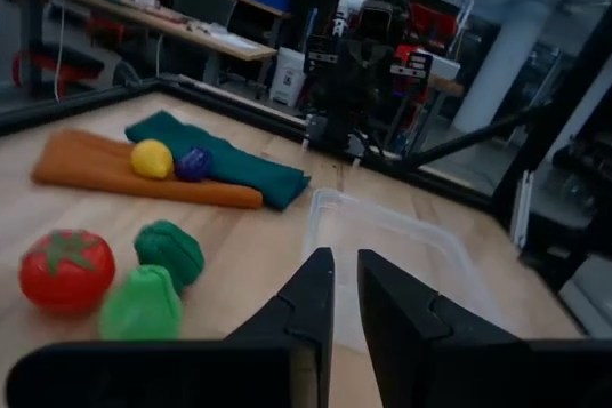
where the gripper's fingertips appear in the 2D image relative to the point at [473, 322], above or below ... above
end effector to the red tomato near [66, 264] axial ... 11.0 cm
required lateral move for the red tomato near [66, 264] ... left
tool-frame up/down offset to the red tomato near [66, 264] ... down by 6.0 cm
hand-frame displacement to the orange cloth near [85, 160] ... left by 26.0 cm, down by 3.6 cm and forward by 29.8 cm
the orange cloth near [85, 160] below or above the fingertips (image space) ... above
